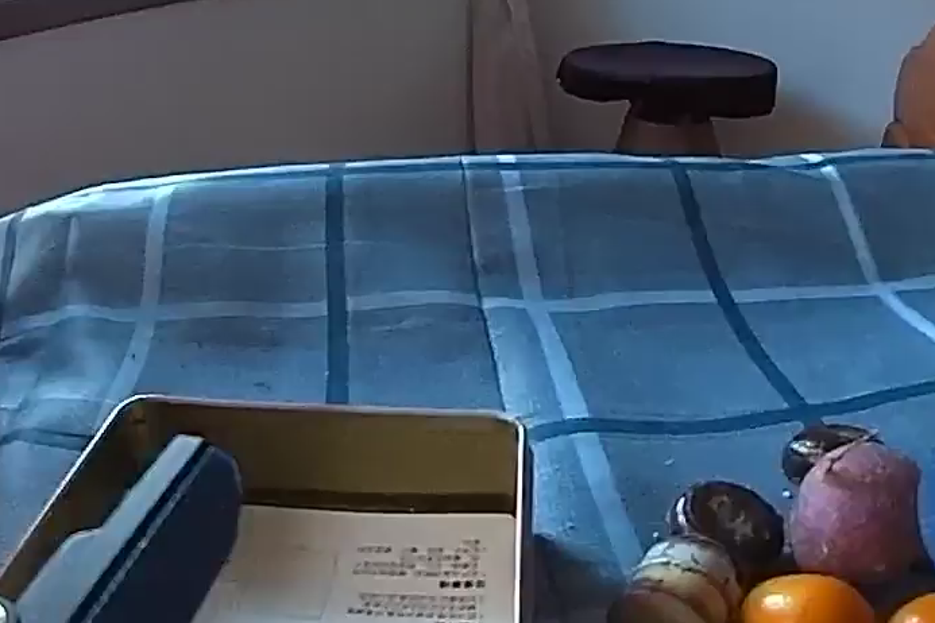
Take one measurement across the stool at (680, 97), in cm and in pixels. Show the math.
True span ≈ 53.0 cm
Endpoints: (575, 97), (775, 97)
Span in pixels = 775 − 575 = 200 px
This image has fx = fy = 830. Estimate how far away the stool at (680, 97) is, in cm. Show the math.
Depth = focal length × true span ÷ span in pixels = 830 × 53.0 ÷ 200 = 219.9 cm
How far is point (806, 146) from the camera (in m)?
2.572
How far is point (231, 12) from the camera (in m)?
1.485
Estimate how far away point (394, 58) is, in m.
2.118
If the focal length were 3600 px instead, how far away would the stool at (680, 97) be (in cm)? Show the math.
Depth = focal length × true span ÷ span in pixels = 3600 × 53.0 ÷ 200 = 954.0 cm
